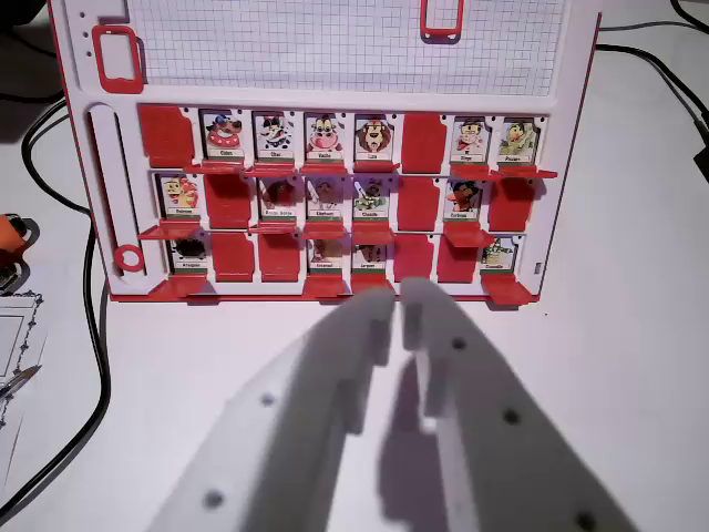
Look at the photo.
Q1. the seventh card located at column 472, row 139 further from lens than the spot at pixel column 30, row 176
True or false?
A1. False.

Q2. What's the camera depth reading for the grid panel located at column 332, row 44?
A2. 8.7 inches.

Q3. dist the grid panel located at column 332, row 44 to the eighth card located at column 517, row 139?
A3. 5.1 inches.

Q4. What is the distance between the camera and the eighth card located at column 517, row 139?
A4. 9.8 inches.

